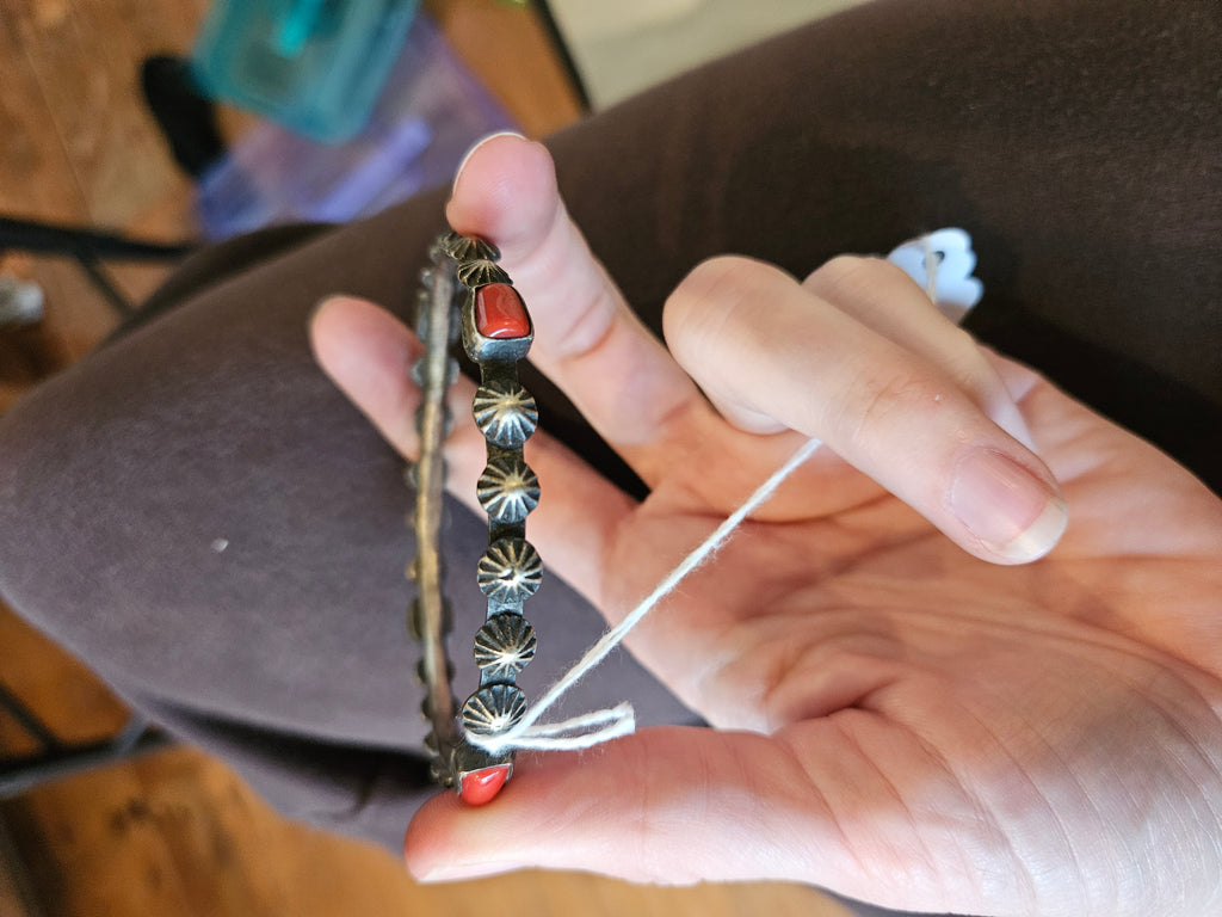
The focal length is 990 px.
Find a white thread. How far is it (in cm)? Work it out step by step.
Pixel: (621, 717)
Opposite edges: (507, 750), (969, 237)
Apparent span = sqrt((969 - 507)^2 + (750 - 237)^2) = 690 px
True span: about 8.9 cm
Distance from the camera = focal length * true span / apparent span = 990 * 8.9 / 690 = 12.8 cm
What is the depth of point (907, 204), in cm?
16.9
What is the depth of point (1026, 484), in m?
0.109
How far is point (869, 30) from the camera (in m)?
0.175
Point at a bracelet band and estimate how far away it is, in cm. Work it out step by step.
Pixel: (501, 497)
Opposite edges: (471, 238), (476, 800)
Apparent span = sqrt((476 - 471)^2 + (800 - 238)^2) = 562 px
True span: about 6.5 cm
Distance from the camera = focal length * true span / apparent span = 990 * 6.5 / 562 = 11.5 cm
